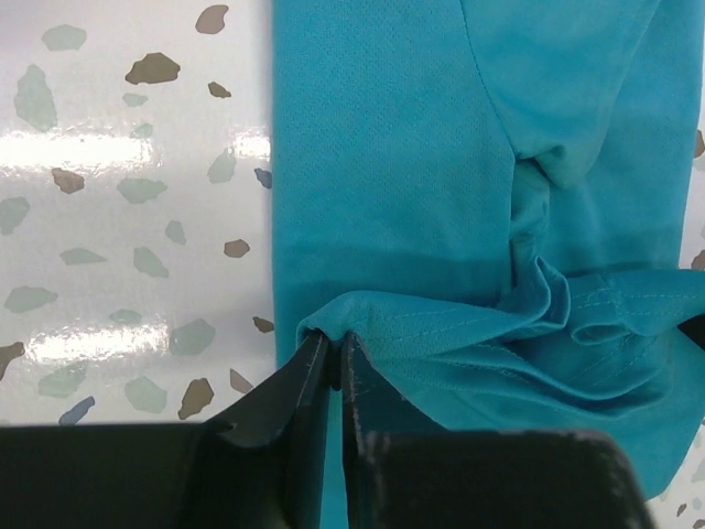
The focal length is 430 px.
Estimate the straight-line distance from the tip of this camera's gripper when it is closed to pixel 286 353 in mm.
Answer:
50

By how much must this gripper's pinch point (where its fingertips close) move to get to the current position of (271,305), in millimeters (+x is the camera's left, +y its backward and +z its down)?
(30, -39, -8)

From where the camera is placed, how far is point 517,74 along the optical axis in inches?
7.26

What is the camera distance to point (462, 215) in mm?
185

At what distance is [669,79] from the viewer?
0.681 feet

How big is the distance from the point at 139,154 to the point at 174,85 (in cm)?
3.0

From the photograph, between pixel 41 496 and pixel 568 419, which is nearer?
pixel 41 496

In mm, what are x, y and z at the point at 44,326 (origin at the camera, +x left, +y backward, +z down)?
(123, -165, 23)

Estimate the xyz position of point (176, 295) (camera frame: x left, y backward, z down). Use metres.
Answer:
(0.075, -0.176, 0.011)

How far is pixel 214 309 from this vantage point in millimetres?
181

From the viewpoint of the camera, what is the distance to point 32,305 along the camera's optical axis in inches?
6.42

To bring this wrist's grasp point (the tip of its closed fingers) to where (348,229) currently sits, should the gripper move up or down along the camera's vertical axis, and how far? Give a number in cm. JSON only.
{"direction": "up", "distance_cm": 4.1}

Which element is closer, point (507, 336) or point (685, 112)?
point (507, 336)

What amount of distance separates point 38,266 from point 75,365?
42mm

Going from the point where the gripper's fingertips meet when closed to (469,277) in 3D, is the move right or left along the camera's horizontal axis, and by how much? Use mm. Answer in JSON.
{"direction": "right", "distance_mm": 57}

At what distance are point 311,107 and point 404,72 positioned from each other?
0.135 feet

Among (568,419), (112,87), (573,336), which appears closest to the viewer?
(112,87)

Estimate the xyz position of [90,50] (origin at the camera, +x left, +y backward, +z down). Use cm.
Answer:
(9.7, -15.3, -7.8)

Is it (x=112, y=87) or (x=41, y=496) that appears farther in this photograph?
(x=112, y=87)

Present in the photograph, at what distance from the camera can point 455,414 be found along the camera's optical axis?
0.20 m

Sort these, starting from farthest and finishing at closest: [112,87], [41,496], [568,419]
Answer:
[568,419], [112,87], [41,496]

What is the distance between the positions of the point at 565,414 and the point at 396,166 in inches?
5.49

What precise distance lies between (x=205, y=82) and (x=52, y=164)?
64 millimetres

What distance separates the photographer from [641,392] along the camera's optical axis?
198mm

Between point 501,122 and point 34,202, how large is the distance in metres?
0.19

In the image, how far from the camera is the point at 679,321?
0.18 metres

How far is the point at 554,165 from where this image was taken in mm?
186
